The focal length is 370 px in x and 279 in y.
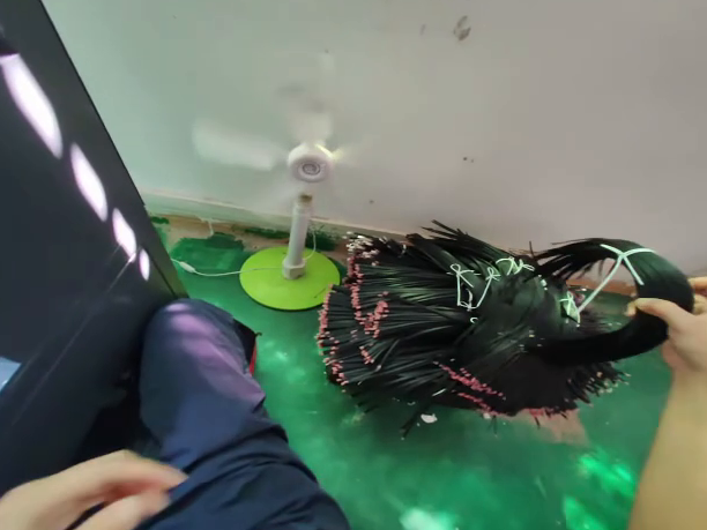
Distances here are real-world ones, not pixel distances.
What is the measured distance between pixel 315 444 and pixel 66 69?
38.39 inches

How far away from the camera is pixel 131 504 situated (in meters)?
0.167

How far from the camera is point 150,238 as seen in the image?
0.490 m

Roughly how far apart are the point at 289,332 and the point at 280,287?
184 mm

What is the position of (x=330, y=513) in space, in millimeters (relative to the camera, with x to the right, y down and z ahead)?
(-25, 366, 375)

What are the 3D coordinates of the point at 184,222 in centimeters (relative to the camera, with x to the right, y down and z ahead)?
(-55.3, -18.1, 120.3)

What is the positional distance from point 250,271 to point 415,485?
2.955 ft

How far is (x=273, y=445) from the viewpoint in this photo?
0.419 metres

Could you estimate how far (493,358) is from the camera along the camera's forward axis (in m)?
0.640

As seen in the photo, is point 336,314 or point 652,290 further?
point 336,314

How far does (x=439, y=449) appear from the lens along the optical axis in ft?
3.014

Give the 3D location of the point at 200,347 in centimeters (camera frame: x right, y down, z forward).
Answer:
(-20.8, 14.9, 48.0)

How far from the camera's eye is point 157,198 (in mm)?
1068

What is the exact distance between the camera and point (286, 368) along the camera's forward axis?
982 millimetres

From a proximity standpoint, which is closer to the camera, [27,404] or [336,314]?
[27,404]

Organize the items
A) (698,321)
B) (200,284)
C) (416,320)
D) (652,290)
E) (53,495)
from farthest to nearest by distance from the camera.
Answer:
1. (200,284)
2. (416,320)
3. (652,290)
4. (698,321)
5. (53,495)

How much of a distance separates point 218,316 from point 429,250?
1.644ft

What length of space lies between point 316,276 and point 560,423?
0.942 metres

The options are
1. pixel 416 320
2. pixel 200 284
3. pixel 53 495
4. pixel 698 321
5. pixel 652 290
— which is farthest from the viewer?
pixel 200 284

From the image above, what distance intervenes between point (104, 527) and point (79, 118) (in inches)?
14.92

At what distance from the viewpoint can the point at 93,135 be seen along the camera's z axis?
335 mm

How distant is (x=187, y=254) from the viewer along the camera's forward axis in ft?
3.907
